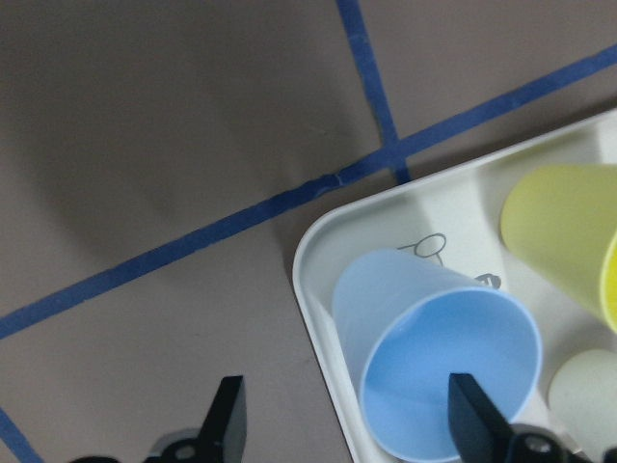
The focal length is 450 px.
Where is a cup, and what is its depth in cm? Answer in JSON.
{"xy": [416, 322], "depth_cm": 22.4}
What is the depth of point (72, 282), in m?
0.204
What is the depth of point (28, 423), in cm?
21.7
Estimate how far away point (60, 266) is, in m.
0.201
